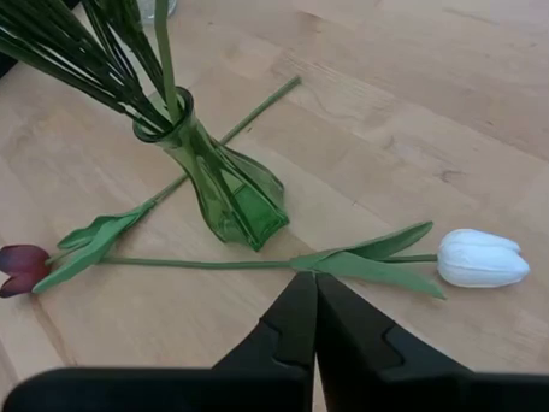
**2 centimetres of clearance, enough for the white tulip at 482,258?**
No

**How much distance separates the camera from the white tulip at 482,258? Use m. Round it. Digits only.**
0.22

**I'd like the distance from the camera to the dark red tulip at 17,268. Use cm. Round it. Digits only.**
33

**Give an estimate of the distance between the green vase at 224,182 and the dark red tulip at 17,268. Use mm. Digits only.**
220

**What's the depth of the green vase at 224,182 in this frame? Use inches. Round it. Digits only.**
10

